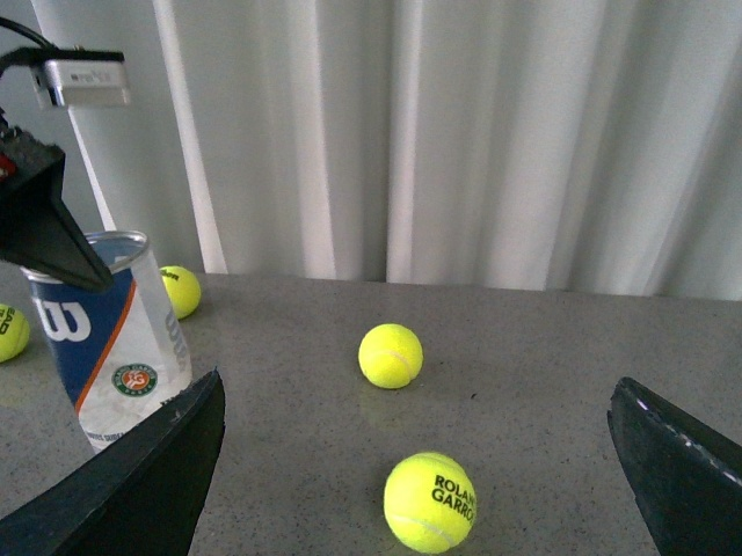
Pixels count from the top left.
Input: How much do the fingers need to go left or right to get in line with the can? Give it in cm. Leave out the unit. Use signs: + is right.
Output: -17.0
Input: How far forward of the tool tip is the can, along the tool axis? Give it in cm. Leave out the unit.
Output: 15.8
